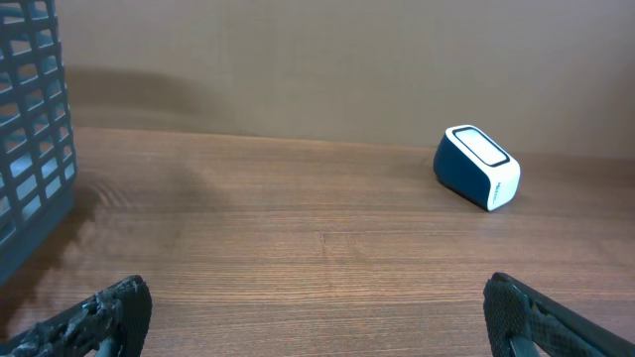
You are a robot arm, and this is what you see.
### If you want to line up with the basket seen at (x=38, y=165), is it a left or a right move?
left

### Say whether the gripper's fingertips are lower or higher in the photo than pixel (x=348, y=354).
higher

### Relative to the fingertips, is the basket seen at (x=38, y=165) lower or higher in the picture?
higher

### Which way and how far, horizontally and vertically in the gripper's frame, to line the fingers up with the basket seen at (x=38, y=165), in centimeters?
left by 26.3, then down by 4.8

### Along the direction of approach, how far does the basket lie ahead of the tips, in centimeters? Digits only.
20.3

